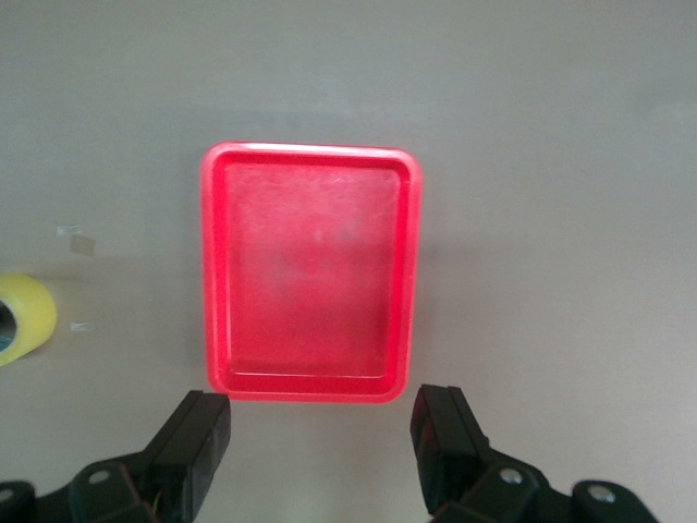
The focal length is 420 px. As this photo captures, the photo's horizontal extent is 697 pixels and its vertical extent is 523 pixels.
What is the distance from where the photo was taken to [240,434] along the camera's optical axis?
0.60 meters

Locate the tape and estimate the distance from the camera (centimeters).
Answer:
(22, 315), 51.8 centimeters

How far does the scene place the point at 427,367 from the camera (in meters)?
0.59

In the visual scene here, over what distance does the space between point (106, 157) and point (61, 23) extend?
0.16m

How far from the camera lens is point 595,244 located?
1.838ft

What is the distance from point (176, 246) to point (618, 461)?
71.1 cm

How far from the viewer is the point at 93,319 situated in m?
0.56

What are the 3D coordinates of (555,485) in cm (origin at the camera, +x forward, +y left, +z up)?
(63.5, -31.1, -33.8)

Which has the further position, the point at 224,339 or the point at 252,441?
the point at 252,441

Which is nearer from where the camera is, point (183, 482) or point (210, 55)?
point (183, 482)

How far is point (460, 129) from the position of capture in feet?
1.73

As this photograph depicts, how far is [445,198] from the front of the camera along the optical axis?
0.54 metres

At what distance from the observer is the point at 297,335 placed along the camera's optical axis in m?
0.57

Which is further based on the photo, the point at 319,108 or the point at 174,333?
the point at 174,333

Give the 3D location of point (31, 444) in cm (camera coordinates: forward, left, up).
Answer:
(59.9, 45.9, -25.9)

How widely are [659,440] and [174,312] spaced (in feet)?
2.39

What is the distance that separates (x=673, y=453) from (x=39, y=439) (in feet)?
3.06

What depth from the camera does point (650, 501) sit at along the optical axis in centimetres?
64.5
